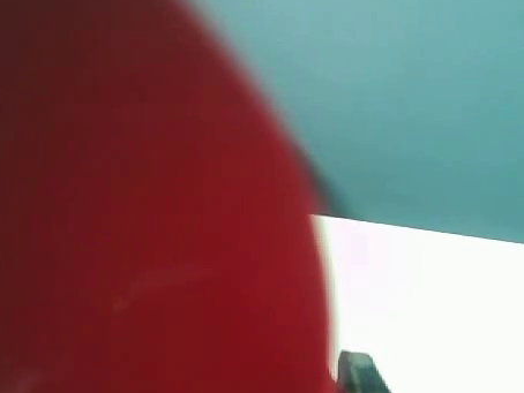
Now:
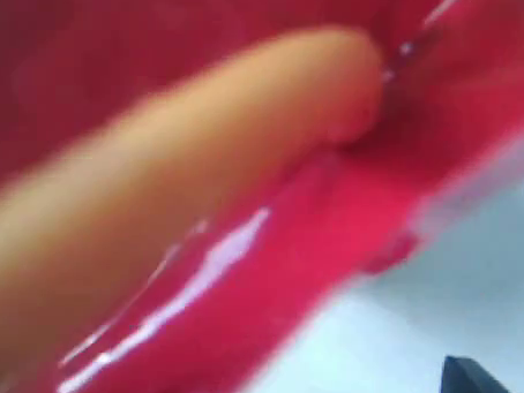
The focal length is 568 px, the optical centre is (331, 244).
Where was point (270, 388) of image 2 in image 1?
out of view
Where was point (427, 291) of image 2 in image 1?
out of view
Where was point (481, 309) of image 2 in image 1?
out of view
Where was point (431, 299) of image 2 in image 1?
out of view
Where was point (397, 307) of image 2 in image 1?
out of view
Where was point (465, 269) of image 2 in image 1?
out of view
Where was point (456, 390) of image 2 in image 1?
on the gripper
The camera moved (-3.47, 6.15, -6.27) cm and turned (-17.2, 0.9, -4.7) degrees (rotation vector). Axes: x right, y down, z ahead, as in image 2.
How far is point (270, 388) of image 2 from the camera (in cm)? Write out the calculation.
Same point in image 1: out of view, so can't triangulate
Depth ~ 30.4 cm
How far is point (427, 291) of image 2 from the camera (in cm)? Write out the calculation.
Same point in image 1: out of view, so can't triangulate
Depth ~ 31.5 cm
